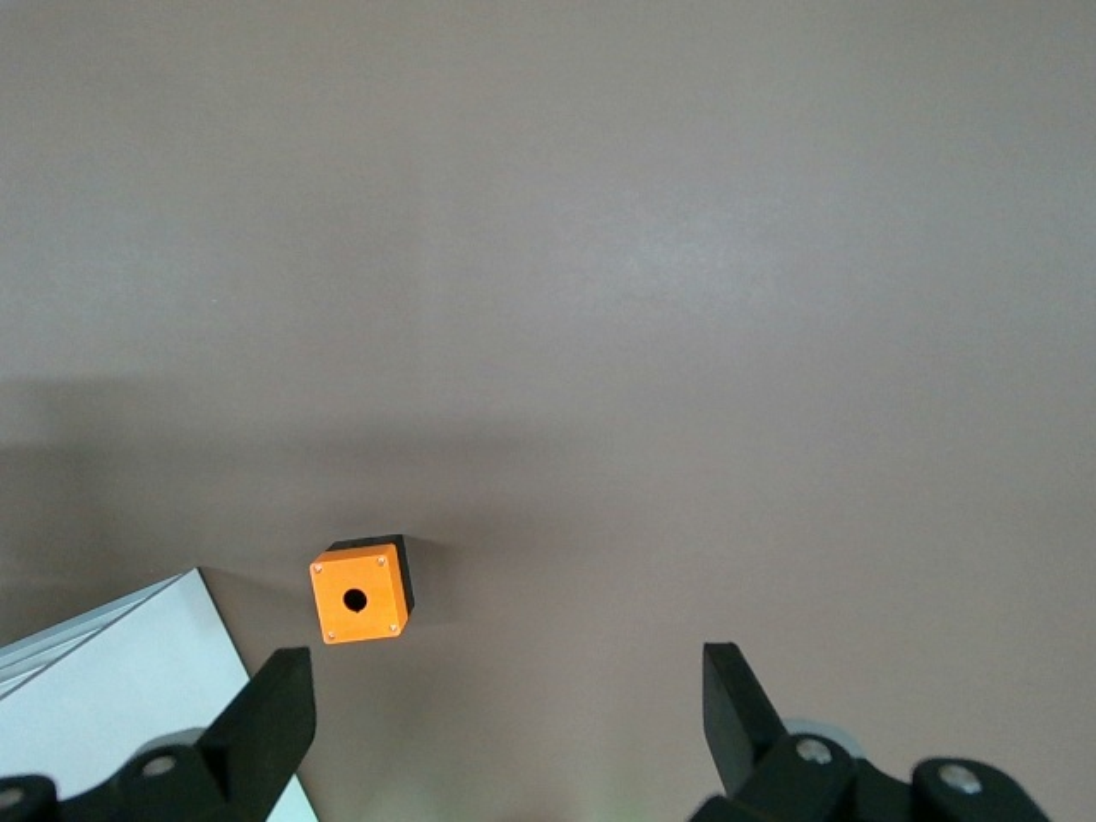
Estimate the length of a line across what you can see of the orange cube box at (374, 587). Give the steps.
Real size ≈ 8.3 cm
Edge pixels: (316, 597), (409, 582)
Size in the image = √((409 − 316)² + (597 − 582)²) = 94 px
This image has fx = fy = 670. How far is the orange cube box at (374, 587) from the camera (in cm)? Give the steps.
Distance = focal length × real size / size in the image = 670 × 8.3 / 94 = 59.2 cm
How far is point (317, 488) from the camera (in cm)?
64.5
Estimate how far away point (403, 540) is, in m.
0.651
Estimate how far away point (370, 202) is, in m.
0.608
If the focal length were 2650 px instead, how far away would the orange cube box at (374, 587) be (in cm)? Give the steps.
Distance = focal length × real size / size in the image = 2650 × 8.3 / 94 = 234.0 cm
